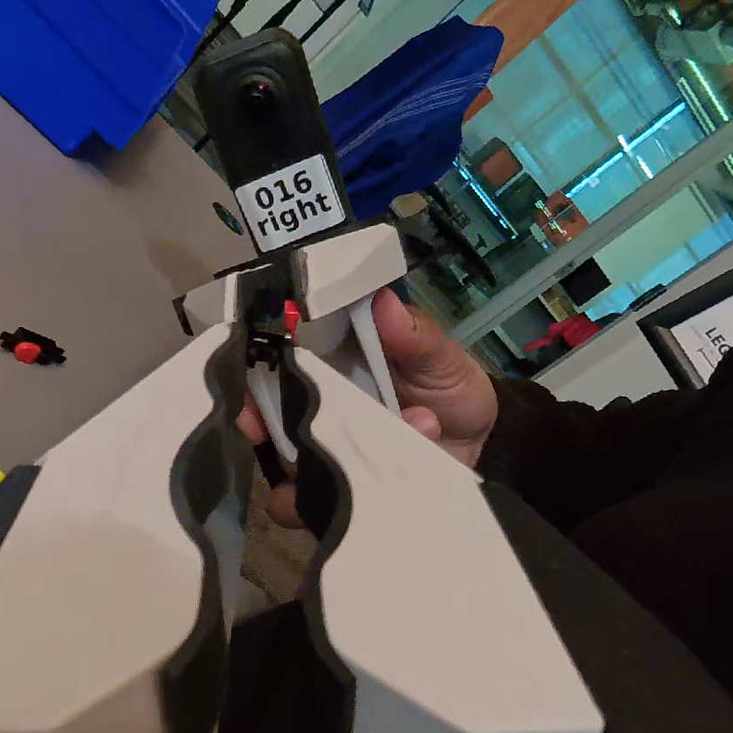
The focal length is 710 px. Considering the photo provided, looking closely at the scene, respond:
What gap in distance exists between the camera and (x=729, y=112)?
500.5cm

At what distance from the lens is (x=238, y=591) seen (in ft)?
0.924

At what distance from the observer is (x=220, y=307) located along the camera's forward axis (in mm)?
168

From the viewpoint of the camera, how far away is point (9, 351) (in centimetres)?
24.8

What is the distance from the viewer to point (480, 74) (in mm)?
1541

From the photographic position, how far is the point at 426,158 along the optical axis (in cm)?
163.6
